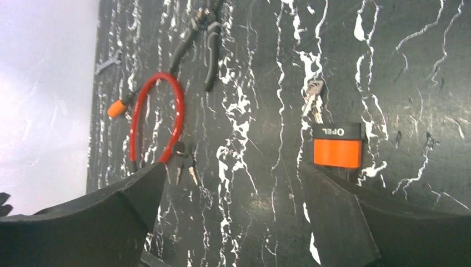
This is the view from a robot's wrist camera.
**fingertips—the key at column 314, row 84 distance?
A. 3 centimetres B. 36 centimetres C. 7 centimetres D. 16 centimetres**
D

